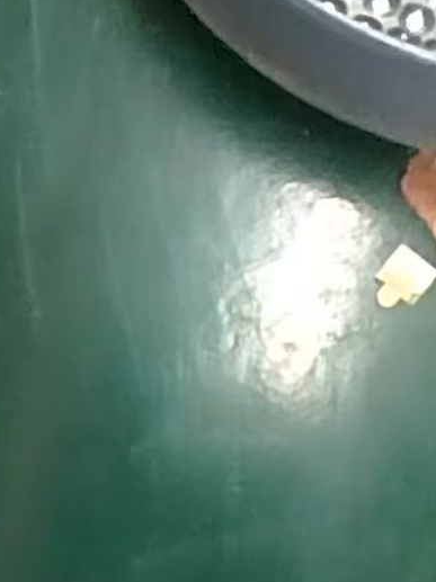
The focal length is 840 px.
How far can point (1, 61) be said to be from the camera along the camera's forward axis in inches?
4.48

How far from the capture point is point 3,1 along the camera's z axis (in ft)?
0.385

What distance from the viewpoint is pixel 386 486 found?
0.099 metres

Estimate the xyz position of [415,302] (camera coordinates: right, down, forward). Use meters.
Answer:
(0.025, 0.002, 0.106)

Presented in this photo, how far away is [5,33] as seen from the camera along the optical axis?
11.6 cm

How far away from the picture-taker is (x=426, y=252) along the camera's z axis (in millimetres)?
108

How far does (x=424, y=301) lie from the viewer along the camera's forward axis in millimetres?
106

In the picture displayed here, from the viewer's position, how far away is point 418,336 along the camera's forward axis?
10.5cm

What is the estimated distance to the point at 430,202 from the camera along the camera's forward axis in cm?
11.3

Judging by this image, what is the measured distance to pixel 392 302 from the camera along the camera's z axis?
0.345 ft
